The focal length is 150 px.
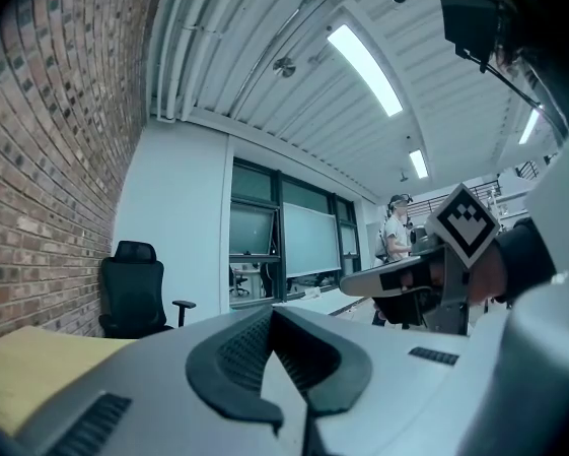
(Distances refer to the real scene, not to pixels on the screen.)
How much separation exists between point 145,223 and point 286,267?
199.1 centimetres

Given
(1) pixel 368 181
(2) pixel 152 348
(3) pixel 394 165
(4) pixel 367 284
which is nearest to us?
(2) pixel 152 348

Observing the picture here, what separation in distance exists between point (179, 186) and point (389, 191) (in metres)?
5.501

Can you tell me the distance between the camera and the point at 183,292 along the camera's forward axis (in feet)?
3.884

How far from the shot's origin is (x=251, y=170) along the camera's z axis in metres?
2.461

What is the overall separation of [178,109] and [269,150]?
1385mm

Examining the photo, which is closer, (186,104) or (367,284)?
(367,284)

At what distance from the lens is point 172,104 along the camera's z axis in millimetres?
1047

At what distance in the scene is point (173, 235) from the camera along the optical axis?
1246 mm

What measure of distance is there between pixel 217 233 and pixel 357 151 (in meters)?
2.866

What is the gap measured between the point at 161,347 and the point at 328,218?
3598mm

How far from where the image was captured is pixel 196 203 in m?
1.445

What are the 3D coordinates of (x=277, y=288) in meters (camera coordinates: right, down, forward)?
(-0.102, 0.950, 2.282)

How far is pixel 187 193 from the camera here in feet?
4.594

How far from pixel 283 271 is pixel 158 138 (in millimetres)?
2418

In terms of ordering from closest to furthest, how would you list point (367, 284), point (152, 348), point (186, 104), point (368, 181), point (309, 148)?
point (152, 348) → point (367, 284) → point (186, 104) → point (309, 148) → point (368, 181)

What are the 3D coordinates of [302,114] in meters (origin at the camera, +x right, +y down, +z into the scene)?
(0.278, -1.581, 1.869)

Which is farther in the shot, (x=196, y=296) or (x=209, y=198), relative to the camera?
(x=209, y=198)

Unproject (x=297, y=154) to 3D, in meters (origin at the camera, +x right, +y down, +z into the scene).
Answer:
(0.245, -1.289, 2.575)

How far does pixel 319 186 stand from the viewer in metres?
3.477

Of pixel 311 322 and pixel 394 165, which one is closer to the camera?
pixel 311 322

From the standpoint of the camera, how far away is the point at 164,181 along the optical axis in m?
1.265

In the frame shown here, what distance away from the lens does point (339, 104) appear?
1688 millimetres
